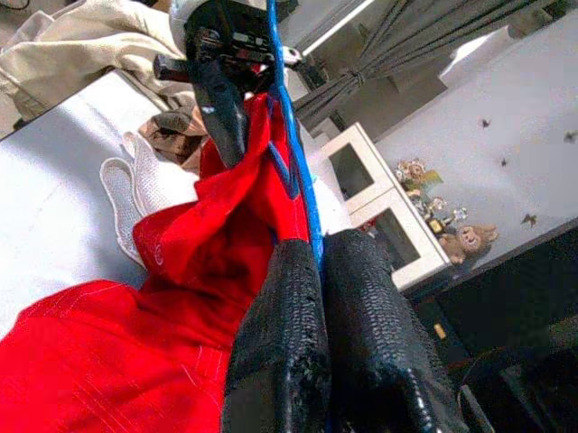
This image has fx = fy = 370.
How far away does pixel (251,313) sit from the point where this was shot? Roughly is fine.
7 centimetres

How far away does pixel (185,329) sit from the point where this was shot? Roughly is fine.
21 centimetres

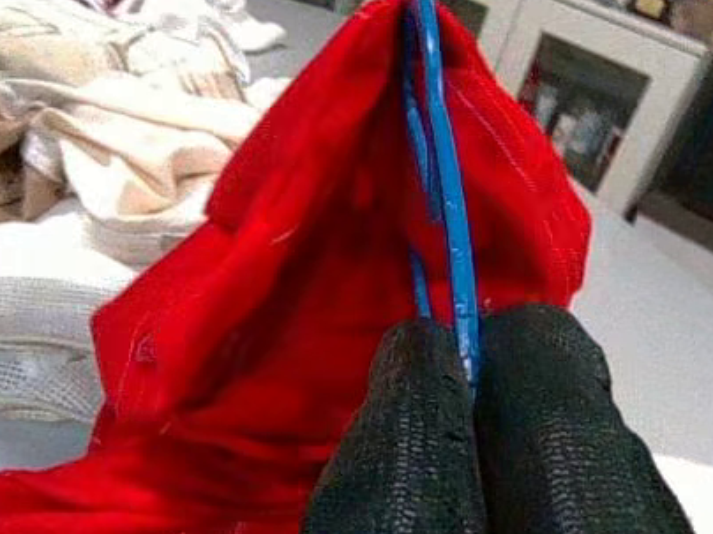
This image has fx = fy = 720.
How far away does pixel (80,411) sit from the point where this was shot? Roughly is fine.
30 centimetres

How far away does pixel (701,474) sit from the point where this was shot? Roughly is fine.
39 centimetres

